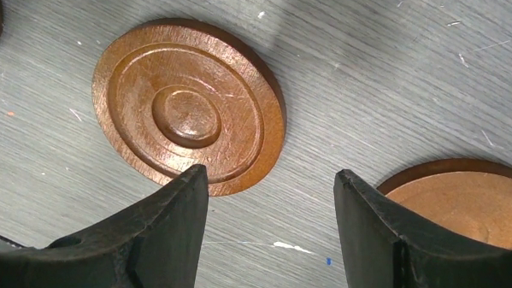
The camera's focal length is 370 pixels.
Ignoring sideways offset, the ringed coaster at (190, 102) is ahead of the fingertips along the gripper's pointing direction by 5.9 cm.
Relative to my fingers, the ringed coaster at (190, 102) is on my left.
